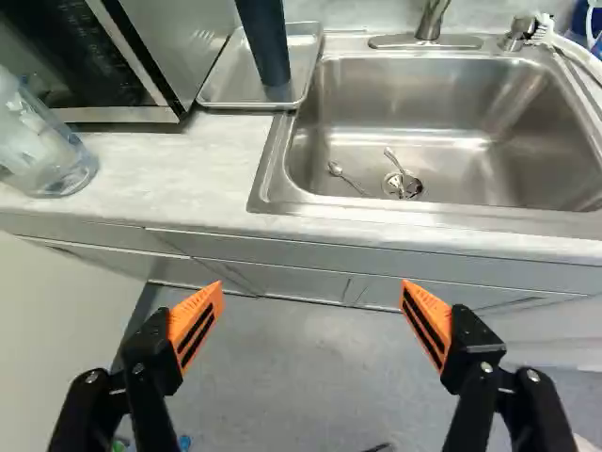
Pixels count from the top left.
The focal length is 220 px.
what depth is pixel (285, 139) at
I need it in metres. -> ~0.437 m
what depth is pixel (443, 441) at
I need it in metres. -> ~0.893 m
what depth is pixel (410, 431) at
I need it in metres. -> ~0.917 m
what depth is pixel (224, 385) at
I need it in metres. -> ~1.045 m
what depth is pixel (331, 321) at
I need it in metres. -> ~1.121 m
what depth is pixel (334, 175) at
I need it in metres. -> ~0.658 m
